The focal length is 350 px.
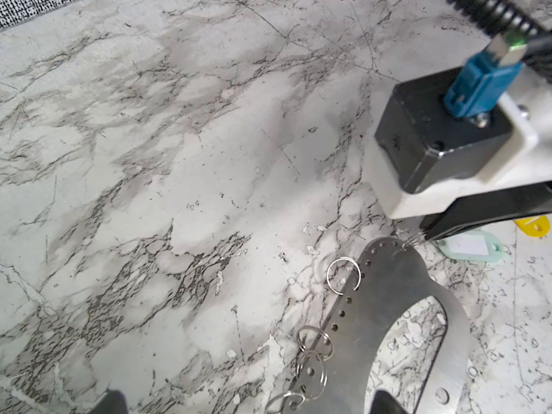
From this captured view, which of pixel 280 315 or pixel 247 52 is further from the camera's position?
pixel 247 52

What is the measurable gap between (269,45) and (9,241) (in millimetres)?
282

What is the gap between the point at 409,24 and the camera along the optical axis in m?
0.398

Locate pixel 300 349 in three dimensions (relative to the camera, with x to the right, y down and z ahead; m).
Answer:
(0.014, 0.083, 0.219)

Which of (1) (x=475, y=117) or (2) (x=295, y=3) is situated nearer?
(1) (x=475, y=117)

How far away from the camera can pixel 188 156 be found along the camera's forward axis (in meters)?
0.281

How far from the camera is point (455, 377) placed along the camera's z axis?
0.223m

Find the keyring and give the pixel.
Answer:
(353, 378)

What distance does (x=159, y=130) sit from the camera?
0.290 metres

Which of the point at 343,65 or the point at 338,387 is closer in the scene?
the point at 338,387

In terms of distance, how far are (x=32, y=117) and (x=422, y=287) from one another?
33.2cm

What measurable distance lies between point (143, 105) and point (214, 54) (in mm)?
90

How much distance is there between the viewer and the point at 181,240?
24.4 cm

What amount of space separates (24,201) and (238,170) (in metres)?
0.162

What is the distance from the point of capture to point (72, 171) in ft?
0.856

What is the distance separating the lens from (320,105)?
32.4 centimetres

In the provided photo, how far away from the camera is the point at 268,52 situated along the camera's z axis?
352 millimetres

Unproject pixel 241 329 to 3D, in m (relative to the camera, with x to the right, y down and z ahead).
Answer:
(-0.023, 0.073, 0.221)
